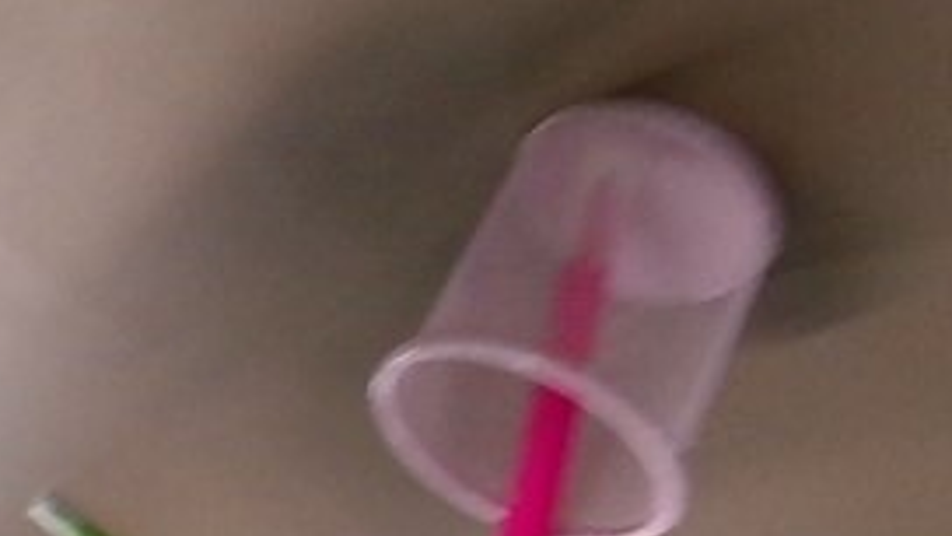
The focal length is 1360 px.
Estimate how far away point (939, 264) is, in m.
0.377
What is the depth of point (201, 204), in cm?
53.7
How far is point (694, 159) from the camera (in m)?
0.374
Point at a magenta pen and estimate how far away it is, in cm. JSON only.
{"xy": [544, 422], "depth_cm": 37.2}
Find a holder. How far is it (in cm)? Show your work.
Location: (649, 229)
Edge pixels: (477, 520), (727, 136)
Size in pixels = √((727 − 477)² + (520 − 136)²) = 458 px
Physical size ≈ 13.2 cm
Distance from the camera = focal length × physical size / size in pixels = 1360 × 13.2 / 458 = 39.2 cm
